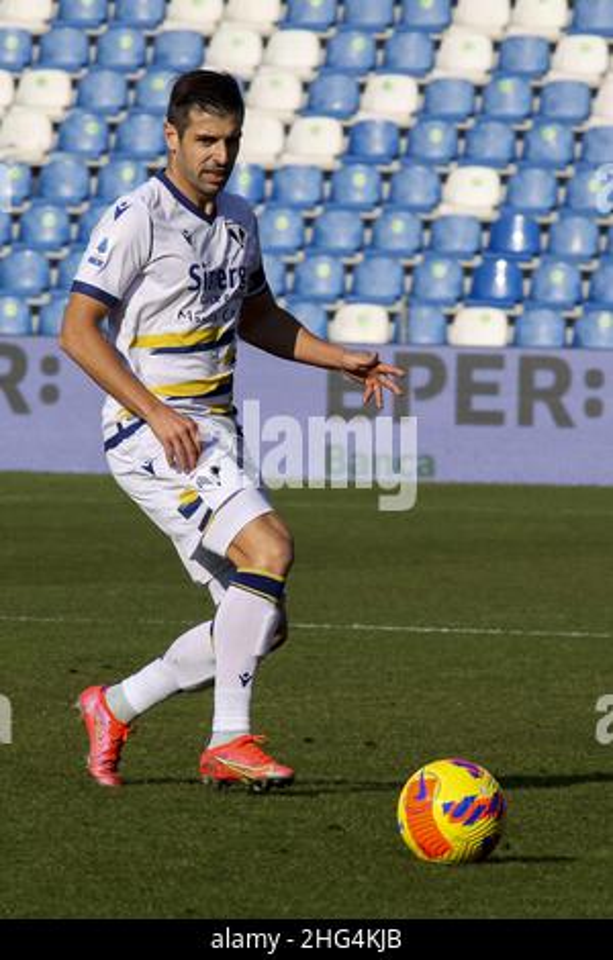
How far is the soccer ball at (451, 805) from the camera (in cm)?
612.9
